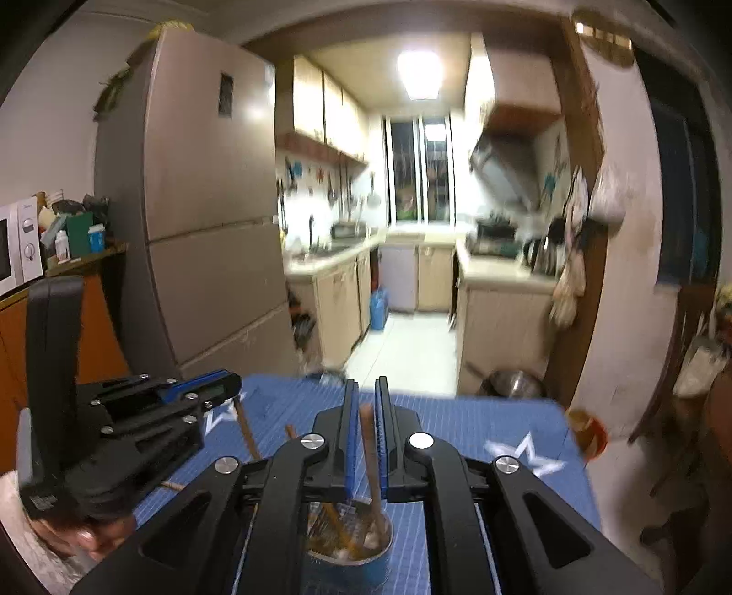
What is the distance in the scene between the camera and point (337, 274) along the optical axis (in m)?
1.84

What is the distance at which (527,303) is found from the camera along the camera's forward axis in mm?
1239

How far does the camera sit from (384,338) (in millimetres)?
2557

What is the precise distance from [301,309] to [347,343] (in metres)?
0.61

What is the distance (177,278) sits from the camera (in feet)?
2.12

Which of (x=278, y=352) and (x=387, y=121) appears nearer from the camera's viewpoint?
(x=278, y=352)

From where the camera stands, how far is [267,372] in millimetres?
1051

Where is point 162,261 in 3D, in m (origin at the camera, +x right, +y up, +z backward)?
(-0.532, 0.132, -0.594)

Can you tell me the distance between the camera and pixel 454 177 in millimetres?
2865

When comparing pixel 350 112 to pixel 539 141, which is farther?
pixel 350 112

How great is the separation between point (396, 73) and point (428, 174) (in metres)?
1.39

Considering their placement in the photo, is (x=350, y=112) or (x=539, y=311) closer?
(x=539, y=311)

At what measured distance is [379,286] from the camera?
2986mm

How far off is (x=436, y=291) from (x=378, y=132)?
1974 mm

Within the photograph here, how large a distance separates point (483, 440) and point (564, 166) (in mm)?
1430

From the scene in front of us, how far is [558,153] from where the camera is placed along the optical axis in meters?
1.09

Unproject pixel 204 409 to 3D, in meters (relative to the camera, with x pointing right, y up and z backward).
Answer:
(-0.105, -0.063, -0.154)
